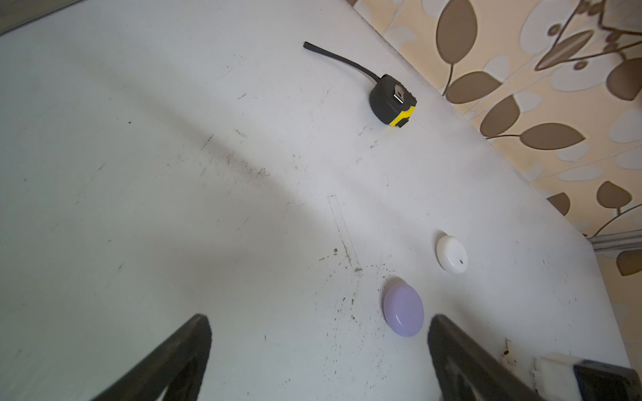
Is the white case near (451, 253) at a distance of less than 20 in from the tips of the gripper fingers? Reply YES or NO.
YES
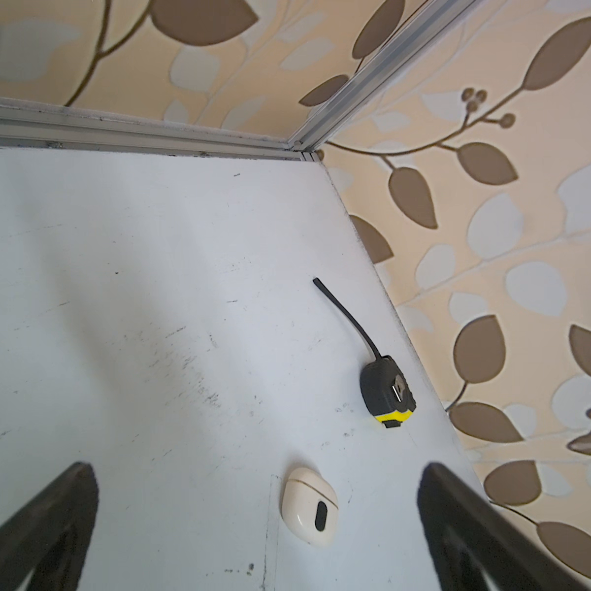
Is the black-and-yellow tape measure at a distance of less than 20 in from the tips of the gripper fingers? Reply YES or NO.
YES
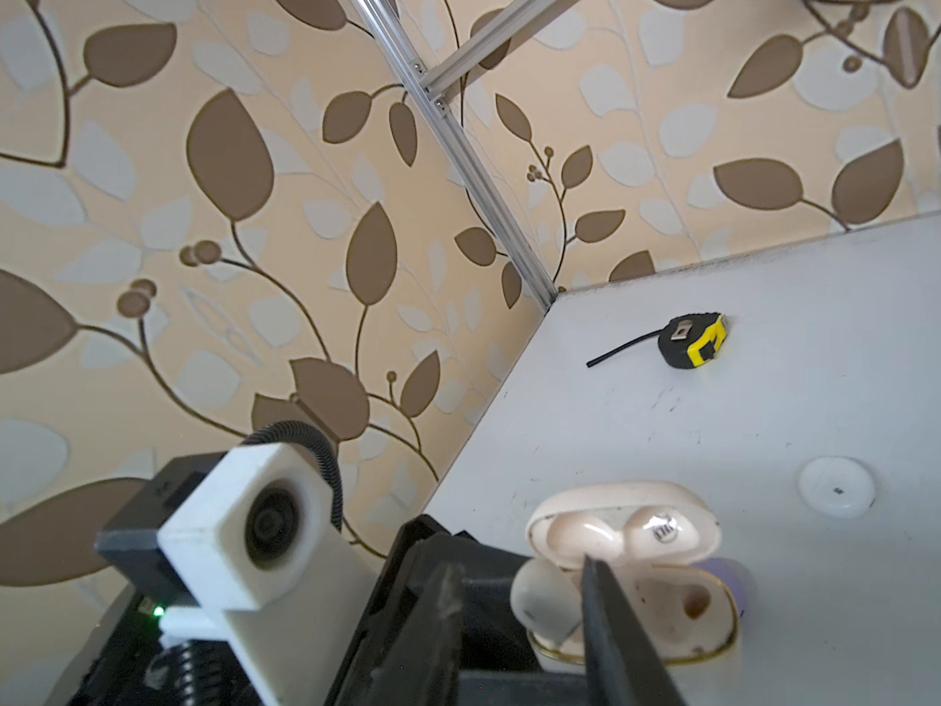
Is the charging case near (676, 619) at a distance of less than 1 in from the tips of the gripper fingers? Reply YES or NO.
NO
